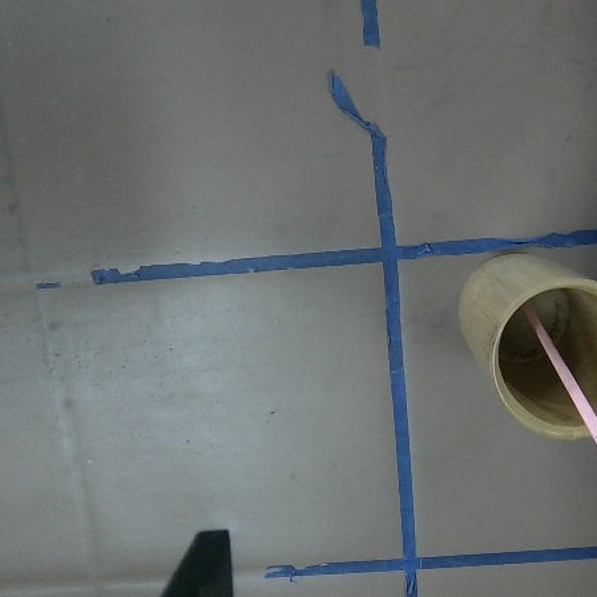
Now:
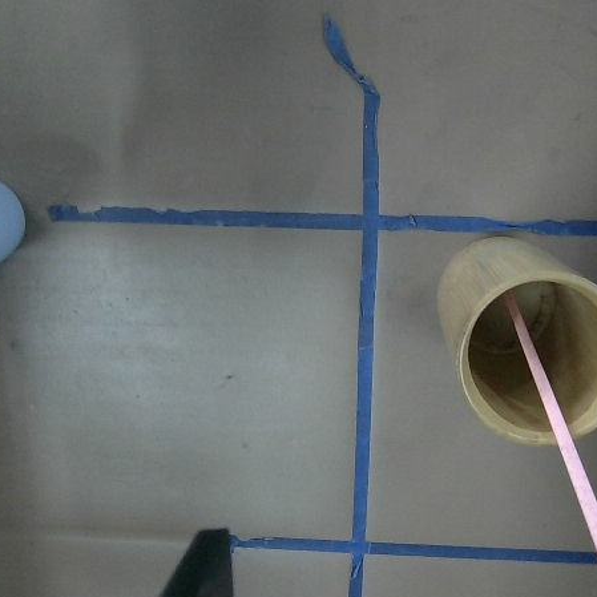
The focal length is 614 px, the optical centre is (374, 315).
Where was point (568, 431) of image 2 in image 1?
out of view
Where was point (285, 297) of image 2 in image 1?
[317, 331]
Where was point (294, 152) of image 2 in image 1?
[313, 197]
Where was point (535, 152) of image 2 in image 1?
[533, 173]
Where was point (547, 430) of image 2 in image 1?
[580, 424]
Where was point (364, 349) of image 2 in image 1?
[396, 372]
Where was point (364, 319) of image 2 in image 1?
[393, 344]
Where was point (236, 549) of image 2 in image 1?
[293, 578]
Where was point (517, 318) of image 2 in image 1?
[538, 326]
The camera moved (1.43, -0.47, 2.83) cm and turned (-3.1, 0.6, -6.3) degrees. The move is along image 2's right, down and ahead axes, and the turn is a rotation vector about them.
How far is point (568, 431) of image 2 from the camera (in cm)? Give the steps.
In image 1: out of view, so can't triangulate
Depth ≈ 28.5 cm
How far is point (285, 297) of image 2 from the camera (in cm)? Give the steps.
In image 1: (317, 331)
Lens distortion: small
Corrected for the turn = (317, 331) rotated by (3.1, -0.6, 6.3) degrees = (311, 291)
Parallax in x = 311 - 285 = 26 px
Pixels from centre = 311 - 374 = -63 px
Depth = (focal length × move right - pixels from centre × move ahead) / parallax = (614 × 1.43 - (-63) × 2.83) / 26 = (878.02 - (-178.29)) / 26 = 1056.31 / 26 = 40.6 cm
